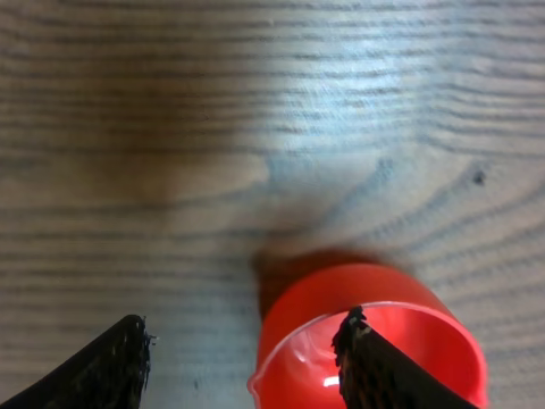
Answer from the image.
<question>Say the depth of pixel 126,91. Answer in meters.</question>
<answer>0.109</answer>
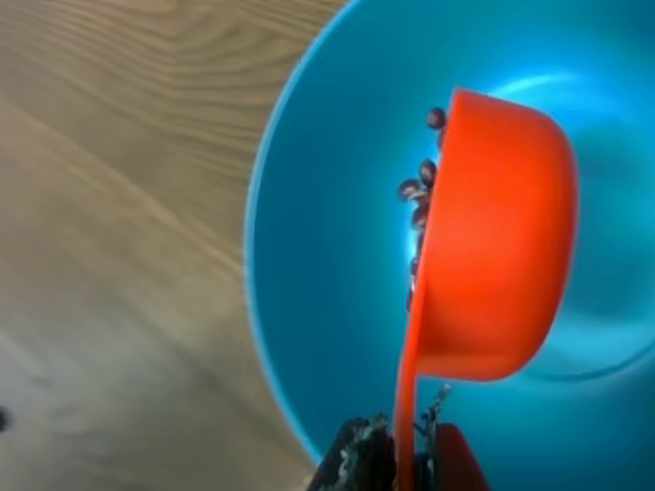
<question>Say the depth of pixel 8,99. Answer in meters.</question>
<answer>0.560</answer>
